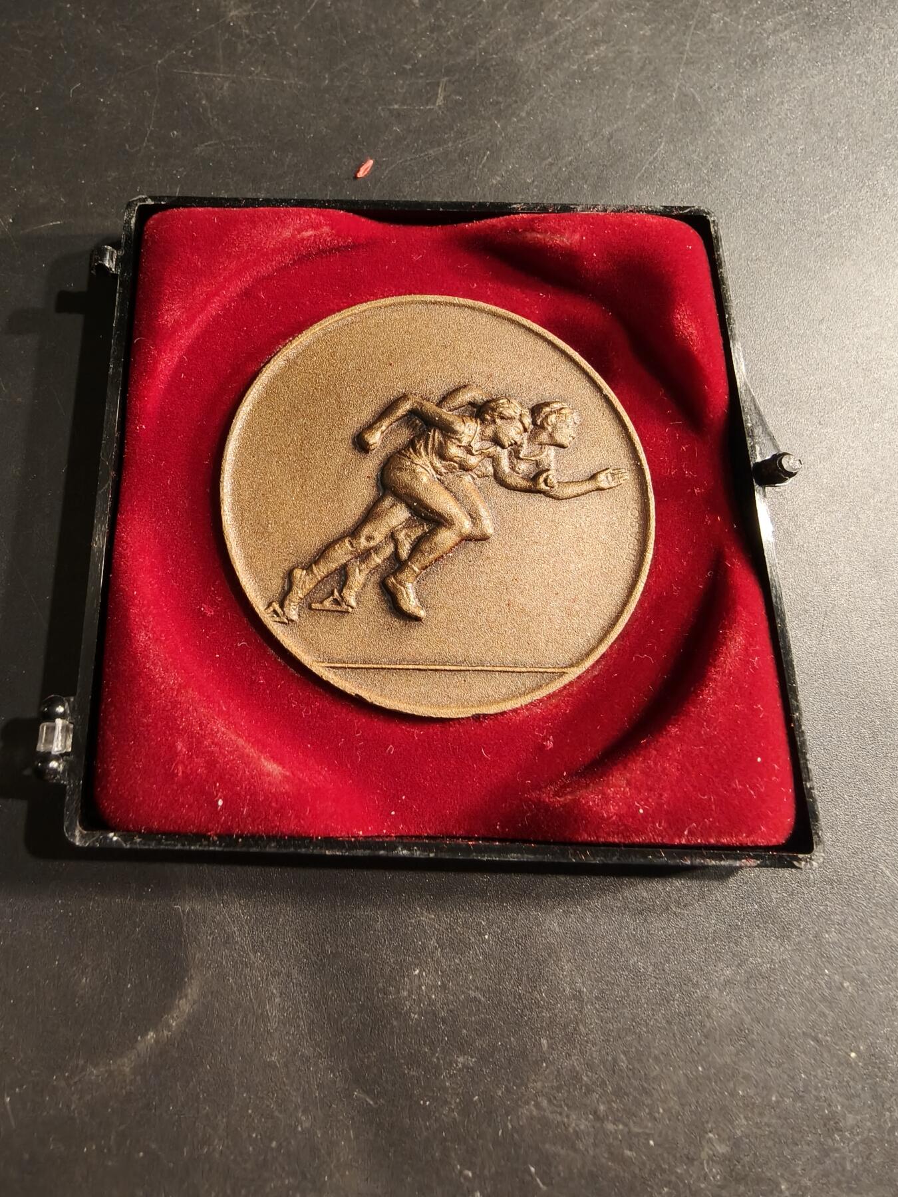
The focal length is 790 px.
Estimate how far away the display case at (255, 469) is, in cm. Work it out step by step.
Endpoints: (34, 756), (807, 756)
Real span ~ 11.0 cm
Span in pixels = 807 - 34 = 773 px
Depth = focal length * real span / span in pixels = 790 * 11.0 / 773 = 11.2 cm
